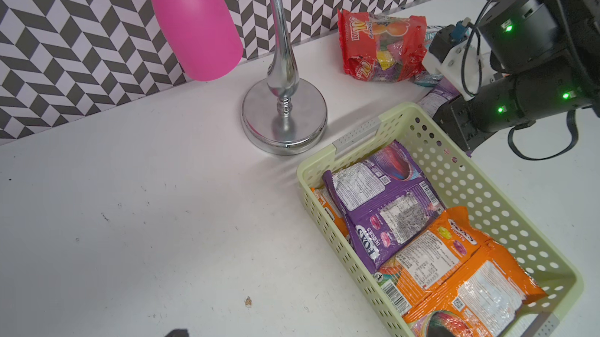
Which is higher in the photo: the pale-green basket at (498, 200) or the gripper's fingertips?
the pale-green basket at (498, 200)
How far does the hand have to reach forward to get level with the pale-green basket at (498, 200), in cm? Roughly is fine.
22 cm
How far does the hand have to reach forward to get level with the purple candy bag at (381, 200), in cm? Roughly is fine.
23 cm
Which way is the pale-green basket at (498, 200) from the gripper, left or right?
right
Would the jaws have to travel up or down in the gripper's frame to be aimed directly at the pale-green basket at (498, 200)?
down
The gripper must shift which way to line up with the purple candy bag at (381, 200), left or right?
right
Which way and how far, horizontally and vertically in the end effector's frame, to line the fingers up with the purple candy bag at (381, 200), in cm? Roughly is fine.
11 cm right, 7 cm down
